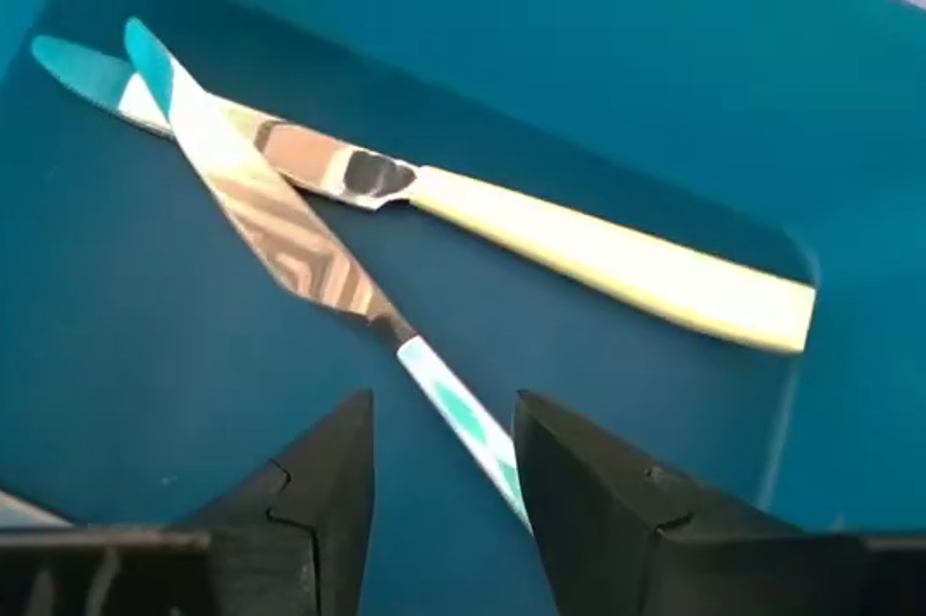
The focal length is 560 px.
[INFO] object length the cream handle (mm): 111
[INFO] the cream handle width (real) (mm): 18
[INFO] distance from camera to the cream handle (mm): 146
